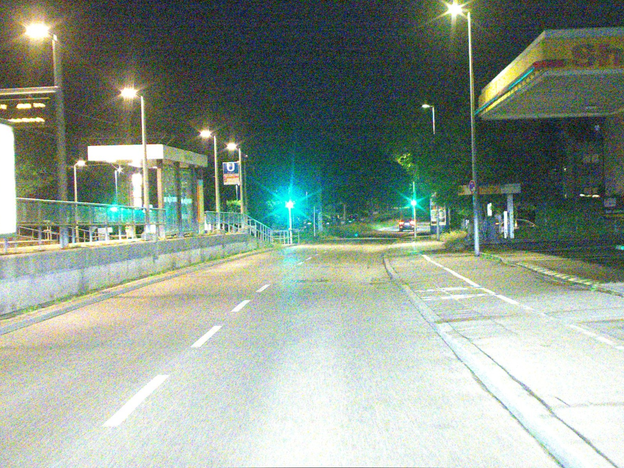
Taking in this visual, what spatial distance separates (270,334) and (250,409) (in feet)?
23.5

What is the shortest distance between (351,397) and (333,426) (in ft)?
4.75

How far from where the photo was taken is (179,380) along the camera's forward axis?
12.7 m

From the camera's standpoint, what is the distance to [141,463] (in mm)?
8345

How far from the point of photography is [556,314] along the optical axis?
18.1 m

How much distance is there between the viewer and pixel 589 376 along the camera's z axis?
438 inches

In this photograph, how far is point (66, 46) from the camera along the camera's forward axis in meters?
26.7

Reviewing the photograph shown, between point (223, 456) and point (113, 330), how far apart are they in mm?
11055

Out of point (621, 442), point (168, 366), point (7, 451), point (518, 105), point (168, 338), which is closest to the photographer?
point (621, 442)

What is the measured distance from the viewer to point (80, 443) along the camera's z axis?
9128mm

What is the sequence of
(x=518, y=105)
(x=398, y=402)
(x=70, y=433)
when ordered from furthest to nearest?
(x=518, y=105) → (x=398, y=402) → (x=70, y=433)

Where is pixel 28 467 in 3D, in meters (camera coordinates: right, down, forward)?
(-1.76, 1.43, 8.31)

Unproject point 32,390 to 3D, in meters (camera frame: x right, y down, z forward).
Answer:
(-2.56, 1.43, 12.29)

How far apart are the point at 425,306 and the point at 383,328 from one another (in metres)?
3.86

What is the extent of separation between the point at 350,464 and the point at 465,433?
1463mm

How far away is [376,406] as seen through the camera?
10.7 metres

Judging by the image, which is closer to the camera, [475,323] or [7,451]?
[7,451]

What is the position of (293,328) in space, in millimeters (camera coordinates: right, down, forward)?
(-256, 1331, 18902)

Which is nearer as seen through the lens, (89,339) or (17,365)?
(17,365)

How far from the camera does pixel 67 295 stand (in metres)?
24.3

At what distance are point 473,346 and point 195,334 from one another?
5.18 m

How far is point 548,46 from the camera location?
33.4m

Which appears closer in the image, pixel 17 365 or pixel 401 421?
pixel 401 421
